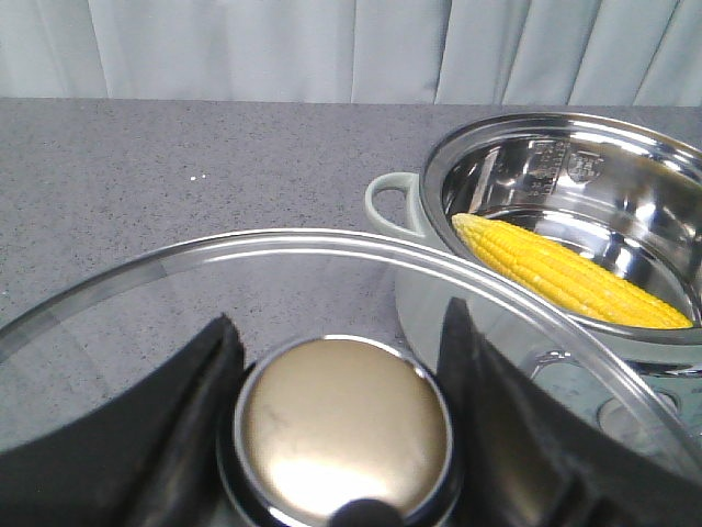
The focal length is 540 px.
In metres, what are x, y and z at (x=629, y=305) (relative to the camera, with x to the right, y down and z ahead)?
(0.171, 0.041, 0.336)

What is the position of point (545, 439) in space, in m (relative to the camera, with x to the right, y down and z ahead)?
(0.027, 0.028, 0.076)

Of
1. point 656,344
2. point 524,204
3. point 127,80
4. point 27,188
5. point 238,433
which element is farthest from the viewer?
point 127,80

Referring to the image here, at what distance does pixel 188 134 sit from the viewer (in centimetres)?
65.9

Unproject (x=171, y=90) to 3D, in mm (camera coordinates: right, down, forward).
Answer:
(-238, -196, 716)

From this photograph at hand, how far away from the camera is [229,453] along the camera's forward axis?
0.303 ft

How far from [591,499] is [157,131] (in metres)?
0.675

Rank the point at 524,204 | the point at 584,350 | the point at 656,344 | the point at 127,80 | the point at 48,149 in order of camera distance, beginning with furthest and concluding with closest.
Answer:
1. the point at 127,80
2. the point at 48,149
3. the point at 524,204
4. the point at 656,344
5. the point at 584,350

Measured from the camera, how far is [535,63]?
2.334 feet

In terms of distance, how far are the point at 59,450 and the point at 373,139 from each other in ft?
2.037

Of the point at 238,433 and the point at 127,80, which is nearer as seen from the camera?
the point at 238,433

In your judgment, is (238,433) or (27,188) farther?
(27,188)

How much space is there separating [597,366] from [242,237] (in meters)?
0.127

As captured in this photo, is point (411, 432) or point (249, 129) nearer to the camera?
point (411, 432)

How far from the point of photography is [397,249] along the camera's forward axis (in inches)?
8.05

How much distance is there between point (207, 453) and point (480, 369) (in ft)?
0.165

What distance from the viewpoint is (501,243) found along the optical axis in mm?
387

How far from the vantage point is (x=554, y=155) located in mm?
445

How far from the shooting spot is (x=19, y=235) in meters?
0.507

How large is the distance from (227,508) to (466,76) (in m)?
0.691

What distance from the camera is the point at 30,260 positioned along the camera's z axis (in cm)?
48.2

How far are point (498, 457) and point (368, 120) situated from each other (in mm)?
647

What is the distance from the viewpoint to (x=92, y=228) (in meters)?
0.519
